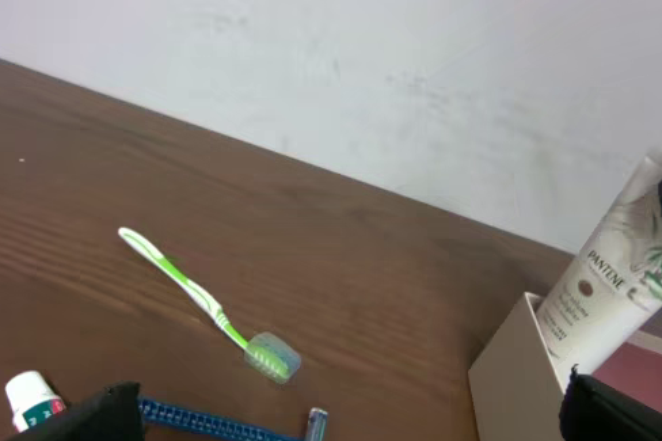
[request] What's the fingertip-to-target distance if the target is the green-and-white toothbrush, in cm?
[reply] approx. 20.7 cm
